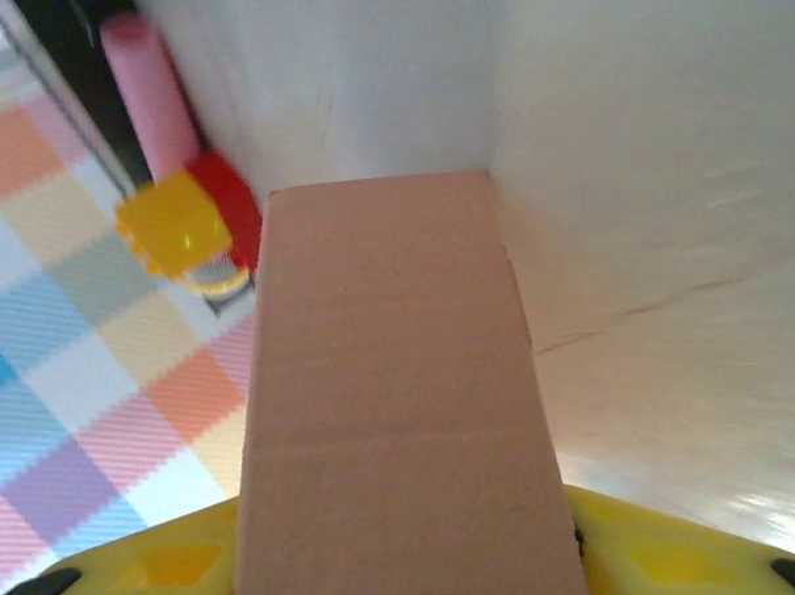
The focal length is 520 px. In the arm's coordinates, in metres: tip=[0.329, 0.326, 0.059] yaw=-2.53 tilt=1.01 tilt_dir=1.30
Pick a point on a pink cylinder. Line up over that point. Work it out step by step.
Pink cylinder: at (133, 42)
Where the gripper would land: (590, 364)
Error right in the picture ≈ -0.214 m
Error up in the picture ≈ -0.018 m (measured in the arm's xy plane; from this camera angle, the point appears above the landing spot)
Picture right, in the arm's axes = (cos(yaw), sin(yaw)) = (cos(-2.53), sin(-2.53)) = (-0.819, -0.574)
Picture up, in the arm's axes = (-sin(yaw), cos(yaw)) = (0.574, -0.819)
Move = error right × picture right + error up × picture up = -0.214 × (-0.819, -0.574) + (-0.018) × (0.574, -0.819) = (0.165, 0.138) m
Goal = tip + move = (0.329, 0.326) + (0.165, 0.138) = (0.494, 0.464) m
Distance to move = √(0.165² + 0.138²) = 0.215 m
Lined up already (within 0.02 m)? 0.215 ≥ 0.02, so no
